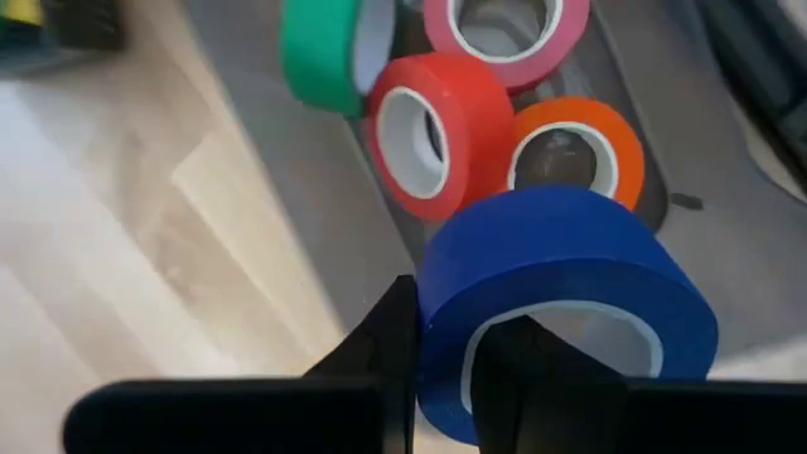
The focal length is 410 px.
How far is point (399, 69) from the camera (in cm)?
15.1
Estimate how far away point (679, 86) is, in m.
0.168
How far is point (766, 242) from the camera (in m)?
0.177
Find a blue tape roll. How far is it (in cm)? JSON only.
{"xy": [545, 247], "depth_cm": 7.2}
